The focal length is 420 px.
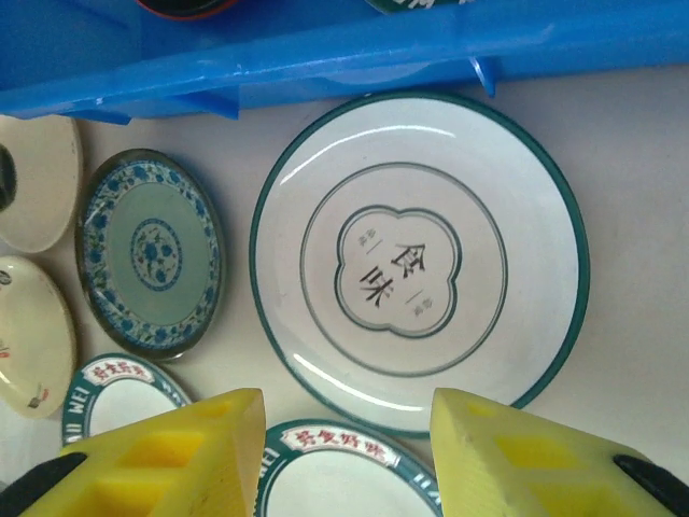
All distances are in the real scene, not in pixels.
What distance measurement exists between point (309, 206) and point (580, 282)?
147 millimetres

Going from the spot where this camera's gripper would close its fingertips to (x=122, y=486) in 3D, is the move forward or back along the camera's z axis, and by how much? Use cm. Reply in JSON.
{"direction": "back", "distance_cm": 3.6}

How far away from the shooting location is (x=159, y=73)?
6.78 inches

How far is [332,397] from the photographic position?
24.8cm

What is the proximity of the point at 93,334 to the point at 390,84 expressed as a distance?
0.32m

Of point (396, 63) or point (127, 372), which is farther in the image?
point (127, 372)

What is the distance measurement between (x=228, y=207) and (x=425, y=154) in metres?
0.14

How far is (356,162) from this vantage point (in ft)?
0.77

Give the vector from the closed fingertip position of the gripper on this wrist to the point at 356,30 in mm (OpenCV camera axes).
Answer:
(3, -106, 40)

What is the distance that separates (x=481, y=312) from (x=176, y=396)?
0.23 m

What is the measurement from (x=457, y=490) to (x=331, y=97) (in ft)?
0.69

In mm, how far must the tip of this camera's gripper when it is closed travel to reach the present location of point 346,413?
159

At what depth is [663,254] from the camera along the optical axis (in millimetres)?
184

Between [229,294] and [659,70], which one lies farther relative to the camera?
[229,294]

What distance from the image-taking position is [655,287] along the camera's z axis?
0.613ft

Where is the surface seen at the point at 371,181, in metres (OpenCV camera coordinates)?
(0.016, -0.043, 0.235)

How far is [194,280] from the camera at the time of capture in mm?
300

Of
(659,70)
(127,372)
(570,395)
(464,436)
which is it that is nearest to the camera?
(464,436)

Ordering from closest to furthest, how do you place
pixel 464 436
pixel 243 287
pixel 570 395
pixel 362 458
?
pixel 464 436
pixel 570 395
pixel 362 458
pixel 243 287

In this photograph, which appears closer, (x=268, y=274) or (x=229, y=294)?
(x=268, y=274)

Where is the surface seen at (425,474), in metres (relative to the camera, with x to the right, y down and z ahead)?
(0.045, 0.116, 0.226)

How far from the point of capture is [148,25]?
0.959 ft

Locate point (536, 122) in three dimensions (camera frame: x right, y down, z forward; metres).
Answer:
(0.093, -0.065, 0.200)

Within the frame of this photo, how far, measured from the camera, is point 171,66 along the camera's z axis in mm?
168

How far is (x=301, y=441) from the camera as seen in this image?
267mm

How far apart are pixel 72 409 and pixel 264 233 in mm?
262

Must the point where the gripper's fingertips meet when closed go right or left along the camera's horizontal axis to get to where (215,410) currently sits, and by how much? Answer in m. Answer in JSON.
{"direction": "left", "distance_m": 0.025}
